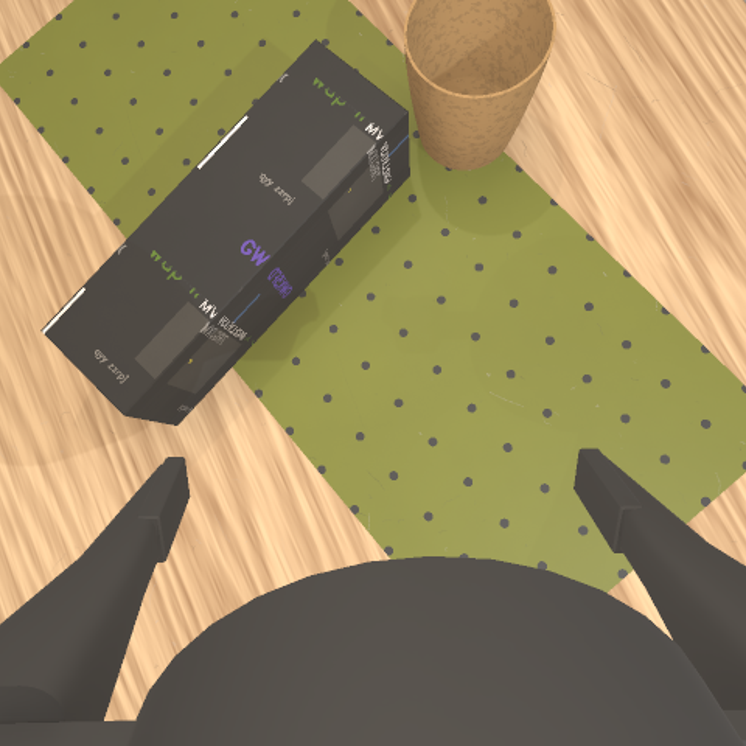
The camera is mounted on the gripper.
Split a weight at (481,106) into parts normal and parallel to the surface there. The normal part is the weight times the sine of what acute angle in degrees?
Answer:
2
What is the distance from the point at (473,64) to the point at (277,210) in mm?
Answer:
156
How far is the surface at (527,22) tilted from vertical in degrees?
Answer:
4
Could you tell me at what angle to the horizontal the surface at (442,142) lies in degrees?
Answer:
84
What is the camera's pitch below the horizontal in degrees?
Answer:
80
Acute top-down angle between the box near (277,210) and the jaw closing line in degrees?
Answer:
46
